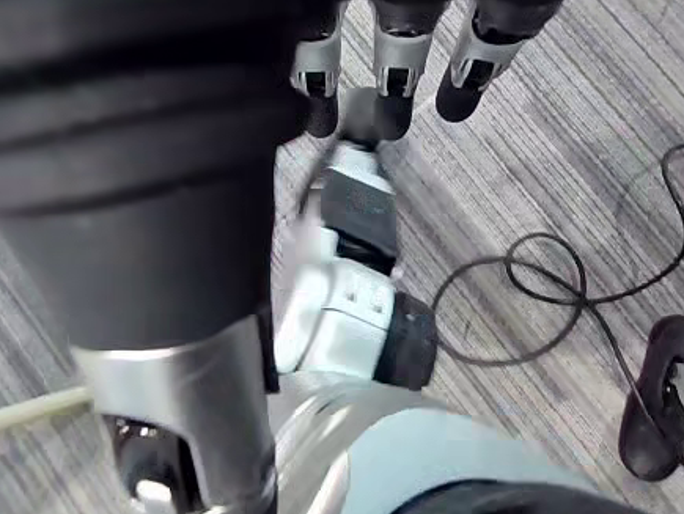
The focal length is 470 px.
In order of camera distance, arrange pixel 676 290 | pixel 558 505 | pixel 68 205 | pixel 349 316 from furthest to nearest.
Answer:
pixel 676 290
pixel 349 316
pixel 558 505
pixel 68 205

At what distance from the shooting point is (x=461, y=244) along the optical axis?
57.1 cm

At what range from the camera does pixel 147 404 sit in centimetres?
6.3

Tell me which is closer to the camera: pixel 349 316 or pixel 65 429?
pixel 349 316

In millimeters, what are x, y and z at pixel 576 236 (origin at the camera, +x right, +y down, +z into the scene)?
(271, -24, 554)

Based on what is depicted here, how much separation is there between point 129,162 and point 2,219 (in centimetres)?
1.7

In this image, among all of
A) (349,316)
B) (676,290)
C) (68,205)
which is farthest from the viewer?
(676,290)

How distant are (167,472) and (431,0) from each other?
0.291ft

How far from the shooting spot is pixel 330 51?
0.17 meters

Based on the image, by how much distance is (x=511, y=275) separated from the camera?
1.845 feet

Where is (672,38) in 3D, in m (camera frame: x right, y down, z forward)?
(0.373, -0.247, 0.541)

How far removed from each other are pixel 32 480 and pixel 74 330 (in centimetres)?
77.7

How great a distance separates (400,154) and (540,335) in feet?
0.89

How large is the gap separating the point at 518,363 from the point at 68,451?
1.982 feet

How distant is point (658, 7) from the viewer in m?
0.54

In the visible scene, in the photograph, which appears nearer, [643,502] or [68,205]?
[68,205]

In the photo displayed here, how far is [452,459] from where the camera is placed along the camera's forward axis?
0.12m

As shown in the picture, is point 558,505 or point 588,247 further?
point 588,247

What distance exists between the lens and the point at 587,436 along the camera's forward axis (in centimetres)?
54.9

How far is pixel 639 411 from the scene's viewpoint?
0.52m

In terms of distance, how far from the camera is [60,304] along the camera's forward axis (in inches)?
2.27

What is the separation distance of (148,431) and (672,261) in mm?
619

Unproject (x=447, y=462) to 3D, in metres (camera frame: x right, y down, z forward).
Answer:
(0.025, 0.050, 0.115)
